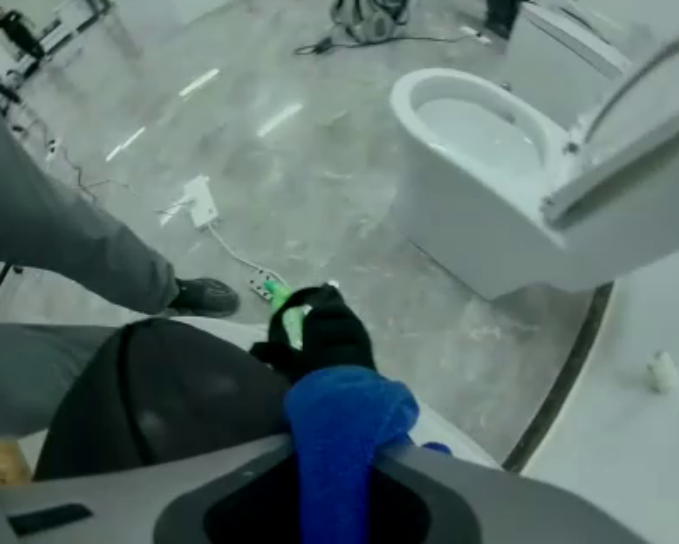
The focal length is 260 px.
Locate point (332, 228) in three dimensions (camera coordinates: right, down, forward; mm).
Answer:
(-20, -136, 802)

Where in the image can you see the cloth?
(339, 450)

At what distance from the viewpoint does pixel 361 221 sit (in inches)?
32.11

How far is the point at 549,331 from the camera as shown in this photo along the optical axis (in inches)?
28.28

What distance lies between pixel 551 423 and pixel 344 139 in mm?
1197

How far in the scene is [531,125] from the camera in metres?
0.53

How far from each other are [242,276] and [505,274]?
28.31 inches

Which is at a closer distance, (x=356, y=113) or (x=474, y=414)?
(x=474, y=414)

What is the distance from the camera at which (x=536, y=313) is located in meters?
0.73

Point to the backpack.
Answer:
[161, 402]

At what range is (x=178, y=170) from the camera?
87.7cm

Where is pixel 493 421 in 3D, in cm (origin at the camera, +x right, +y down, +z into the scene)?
(45.8, 42.0, 61.7)

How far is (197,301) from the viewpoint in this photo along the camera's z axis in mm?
630

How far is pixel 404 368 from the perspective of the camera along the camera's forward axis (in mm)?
661

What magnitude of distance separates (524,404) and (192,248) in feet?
3.78

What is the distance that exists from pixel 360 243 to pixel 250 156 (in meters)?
0.53

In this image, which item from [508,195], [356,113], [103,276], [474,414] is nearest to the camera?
[103,276]

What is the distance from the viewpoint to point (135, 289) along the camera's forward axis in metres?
0.43

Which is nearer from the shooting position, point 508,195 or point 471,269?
point 508,195
